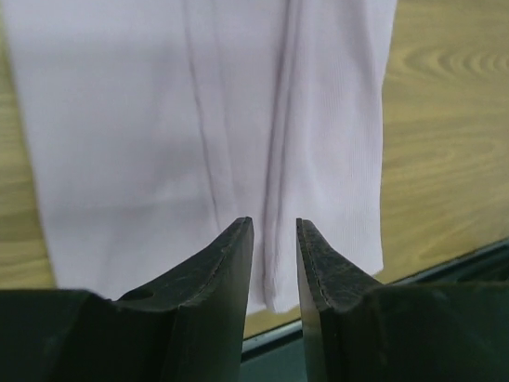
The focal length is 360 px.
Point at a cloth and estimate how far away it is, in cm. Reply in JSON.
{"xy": [199, 93], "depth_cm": 18.2}
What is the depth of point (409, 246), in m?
0.318
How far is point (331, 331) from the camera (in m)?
0.048
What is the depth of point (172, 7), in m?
0.164
